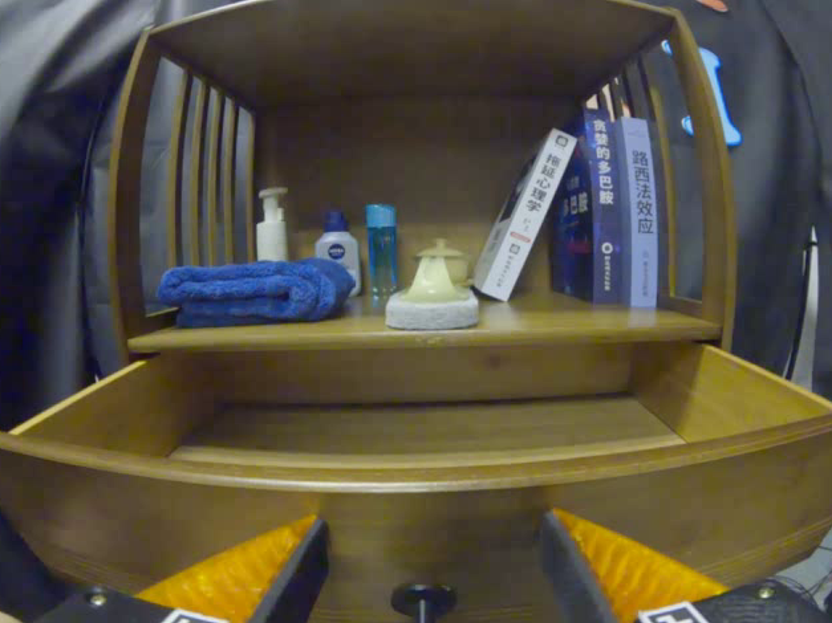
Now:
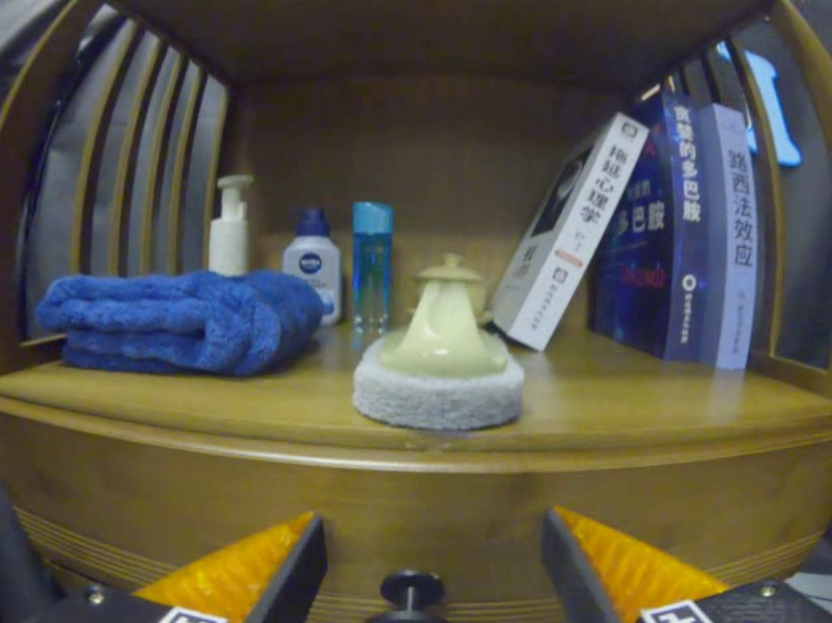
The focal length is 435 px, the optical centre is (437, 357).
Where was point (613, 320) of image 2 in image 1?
[563, 278]
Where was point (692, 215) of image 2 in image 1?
[606, 200]
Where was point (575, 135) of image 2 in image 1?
[530, 140]
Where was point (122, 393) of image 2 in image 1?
[238, 332]
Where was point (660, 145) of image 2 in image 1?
[583, 150]
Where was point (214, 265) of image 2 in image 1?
[262, 257]
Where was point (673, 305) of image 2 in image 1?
[596, 264]
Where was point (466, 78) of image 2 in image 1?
[442, 99]
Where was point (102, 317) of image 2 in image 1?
[216, 290]
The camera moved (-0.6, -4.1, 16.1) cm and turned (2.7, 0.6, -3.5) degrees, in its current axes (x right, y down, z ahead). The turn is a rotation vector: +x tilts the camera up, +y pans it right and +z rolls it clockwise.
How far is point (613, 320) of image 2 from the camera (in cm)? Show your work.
In image 1: (563, 278)
Lens distortion: too large to triangulate
Depth ≈ 41.8 cm
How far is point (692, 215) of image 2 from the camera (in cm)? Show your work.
In image 1: (606, 200)
Lens distortion: too large to triangulate
Depth ≈ 29.1 cm
